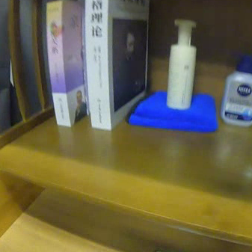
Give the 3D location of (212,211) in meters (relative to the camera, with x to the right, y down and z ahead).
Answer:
(0.080, 0.088, 0.202)

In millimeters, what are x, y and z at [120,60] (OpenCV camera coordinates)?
(-11, -114, 357)

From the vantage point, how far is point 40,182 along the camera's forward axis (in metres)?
0.268

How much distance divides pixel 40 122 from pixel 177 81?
24.4 cm

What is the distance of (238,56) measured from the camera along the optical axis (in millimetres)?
420

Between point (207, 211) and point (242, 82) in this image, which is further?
point (242, 82)

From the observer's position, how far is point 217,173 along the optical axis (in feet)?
0.845

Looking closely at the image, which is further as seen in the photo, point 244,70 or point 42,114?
point 42,114

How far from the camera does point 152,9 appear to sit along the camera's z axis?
17.66 inches

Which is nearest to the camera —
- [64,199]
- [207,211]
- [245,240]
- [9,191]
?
[245,240]

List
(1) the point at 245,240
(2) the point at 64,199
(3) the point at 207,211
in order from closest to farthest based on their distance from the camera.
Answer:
(1) the point at 245,240, (3) the point at 207,211, (2) the point at 64,199

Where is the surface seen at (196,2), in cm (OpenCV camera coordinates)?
(12.0, -28.6, 40.7)

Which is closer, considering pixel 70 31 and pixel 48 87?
pixel 70 31

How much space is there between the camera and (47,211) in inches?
14.19

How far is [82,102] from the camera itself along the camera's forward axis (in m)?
0.411

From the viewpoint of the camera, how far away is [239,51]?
415mm

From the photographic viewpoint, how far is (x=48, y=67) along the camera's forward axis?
0.404 metres

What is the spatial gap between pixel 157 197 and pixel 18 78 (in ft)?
0.954

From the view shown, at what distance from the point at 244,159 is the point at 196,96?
216mm

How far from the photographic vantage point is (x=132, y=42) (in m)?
0.381

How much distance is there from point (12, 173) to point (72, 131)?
125 mm

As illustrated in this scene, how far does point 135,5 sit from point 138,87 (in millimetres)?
170

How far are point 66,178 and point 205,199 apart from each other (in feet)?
0.504
